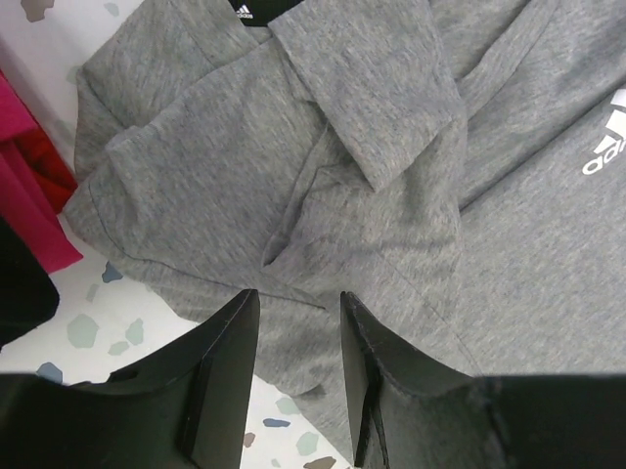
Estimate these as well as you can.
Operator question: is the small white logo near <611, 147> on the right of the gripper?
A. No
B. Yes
B.
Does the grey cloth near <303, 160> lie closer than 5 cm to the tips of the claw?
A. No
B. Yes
A.
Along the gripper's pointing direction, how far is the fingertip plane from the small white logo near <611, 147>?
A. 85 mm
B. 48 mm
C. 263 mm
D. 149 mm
A.
